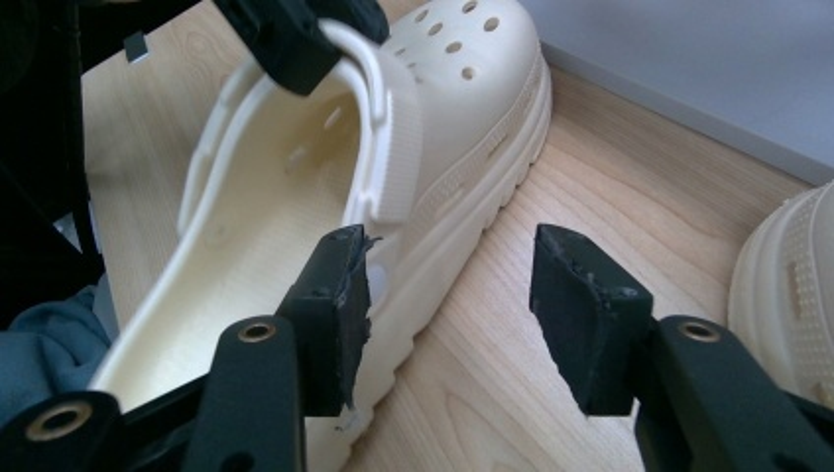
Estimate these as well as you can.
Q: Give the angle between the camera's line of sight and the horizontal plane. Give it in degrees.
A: 56
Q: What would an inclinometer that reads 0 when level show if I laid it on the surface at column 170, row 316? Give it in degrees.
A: 52
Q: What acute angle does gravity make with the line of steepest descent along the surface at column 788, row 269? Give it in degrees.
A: 9
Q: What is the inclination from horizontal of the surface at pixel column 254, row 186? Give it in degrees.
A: 79
